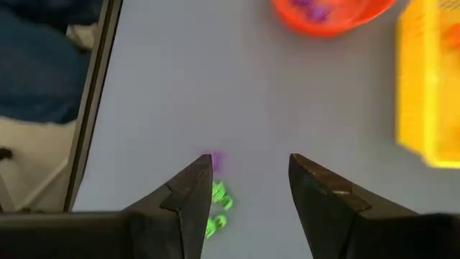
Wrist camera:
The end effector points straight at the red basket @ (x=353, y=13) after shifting 111 millimetres to the right and 83 millimetres up.
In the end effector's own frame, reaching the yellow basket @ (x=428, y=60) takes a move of 136 millimetres to the right, 44 millimetres up and 80 millimetres forward.
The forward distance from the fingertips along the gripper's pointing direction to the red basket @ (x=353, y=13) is 155 millimetres.
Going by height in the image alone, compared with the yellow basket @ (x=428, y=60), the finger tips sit lower.
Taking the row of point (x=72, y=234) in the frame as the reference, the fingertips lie above it.
